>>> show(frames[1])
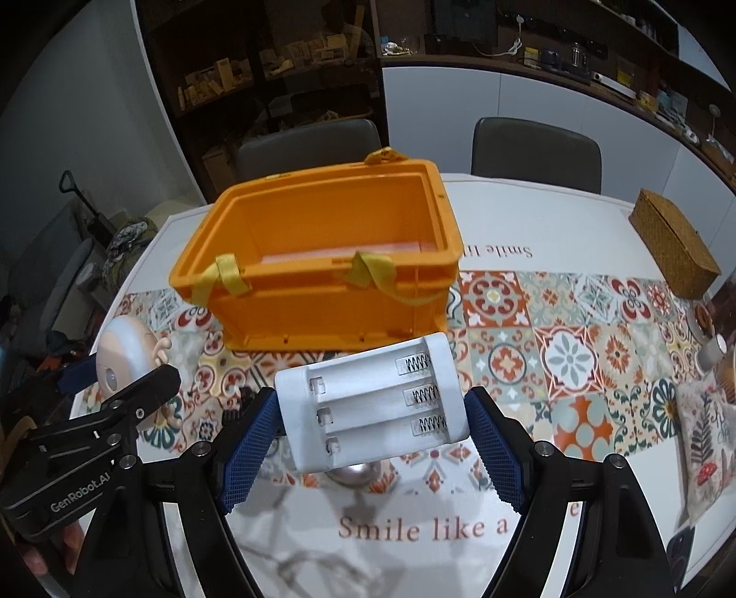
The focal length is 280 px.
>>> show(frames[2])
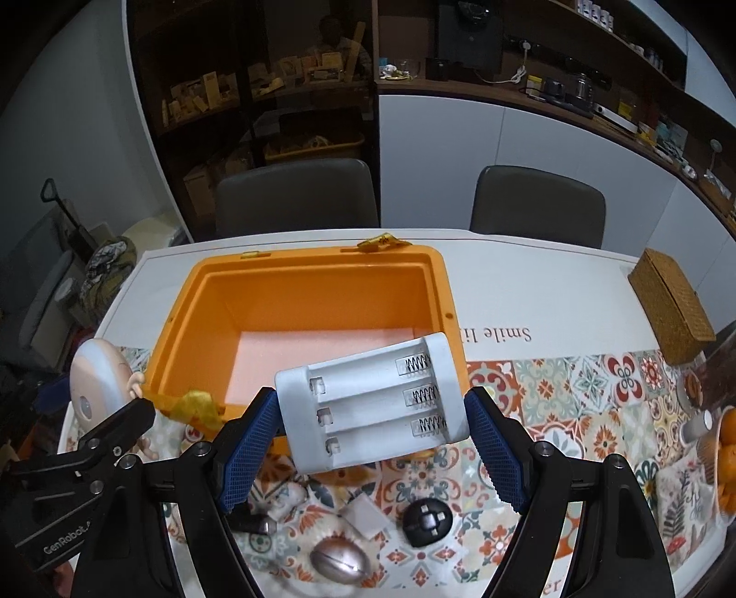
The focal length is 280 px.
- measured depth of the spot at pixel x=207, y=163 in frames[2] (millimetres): 898
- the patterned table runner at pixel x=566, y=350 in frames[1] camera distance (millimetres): 306
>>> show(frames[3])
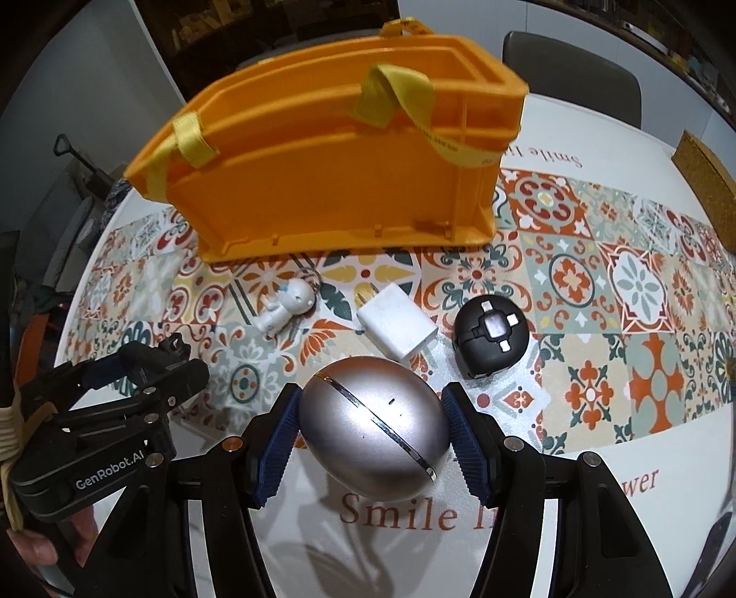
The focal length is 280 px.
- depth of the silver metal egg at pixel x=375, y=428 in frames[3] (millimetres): 90
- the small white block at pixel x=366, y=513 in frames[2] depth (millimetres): 243
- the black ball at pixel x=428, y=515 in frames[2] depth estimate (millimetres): 236
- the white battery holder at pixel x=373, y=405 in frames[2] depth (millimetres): 115
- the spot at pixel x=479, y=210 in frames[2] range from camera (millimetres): 526
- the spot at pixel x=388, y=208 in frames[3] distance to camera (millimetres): 207
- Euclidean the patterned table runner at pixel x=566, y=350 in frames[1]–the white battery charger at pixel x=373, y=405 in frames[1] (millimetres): 316
